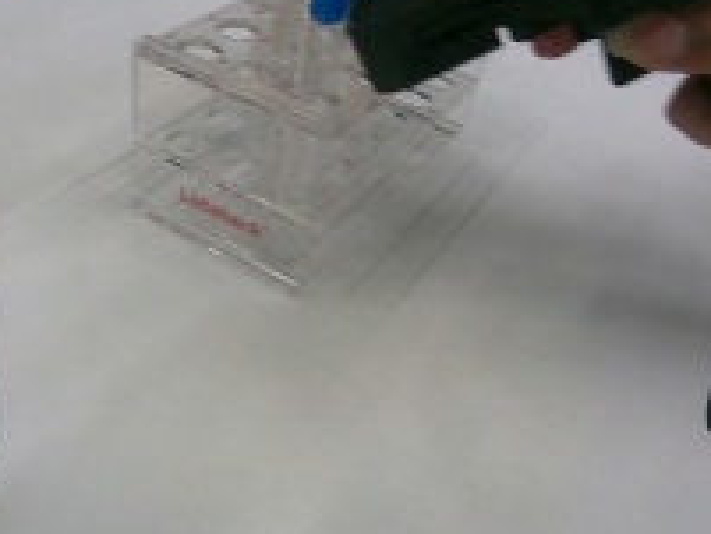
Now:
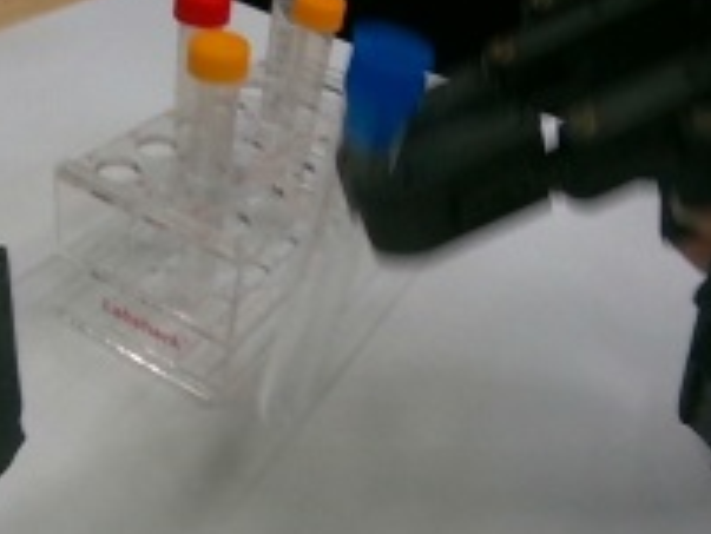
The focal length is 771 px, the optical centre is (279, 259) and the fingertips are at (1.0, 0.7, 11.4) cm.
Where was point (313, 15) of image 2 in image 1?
out of view
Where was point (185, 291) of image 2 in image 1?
[269, 175]
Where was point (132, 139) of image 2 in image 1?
[212, 22]
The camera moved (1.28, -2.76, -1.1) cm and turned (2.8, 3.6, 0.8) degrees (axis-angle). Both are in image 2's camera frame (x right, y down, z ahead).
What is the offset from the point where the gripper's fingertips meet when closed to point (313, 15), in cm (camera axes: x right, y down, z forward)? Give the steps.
In image 1: out of view, so can't triangulate
Estimated depth ≈ 30.9 cm
Right of the camera = (x - centre x) × depth / focal length = (313 - 279) × 30.9 / 771 = 1.4 cm
Down from the camera = (y - centre y) × depth / focal length = (15 - 259) × 30.9 / 771 = -9.8 cm
From the fingertips = (right, down, depth) - fingertips = (1.4, -9.8, 30.9) - (1.0, 0.7, 11.4) = (0.4, -10.5, 19.5) cm
Between the fingers? no
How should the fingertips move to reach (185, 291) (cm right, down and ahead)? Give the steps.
In image 1: (269, 175)
Lens distortion: small
Without the rotation = (269, 175) rotated by (-2.8, -3.6, -0.8) degrees = (220, 213)
Disparity in y = 213 - 291 = -78 px
Pixels from centre = 213 - 259 = -46 px
Depth = (focal length × move down - pixels from centre × move ahead) / disparity = (771 × (-2.76) - (-46) × (-1.1)) / (-78) = (-2127.96 - 50.6) / (-78) = -2178.56 / (-78) = 27.9 cm
Right of the camera = (x - centre x) × depth / focal length = (185 - 279) × 27.9 / 771 = -3.4 cm
Down from the camera = (y - centre y) × depth / focal length = (291 - 259) × 27.9 / 771 = 1.2 cm
From the fingertips = (right, down, depth) - fingertips = (-3.4, 1.2, 27.9) - (1.0, 0.7, 11.4) = (-4.4, 0.5, 16.5) cm
Between the fingers? no
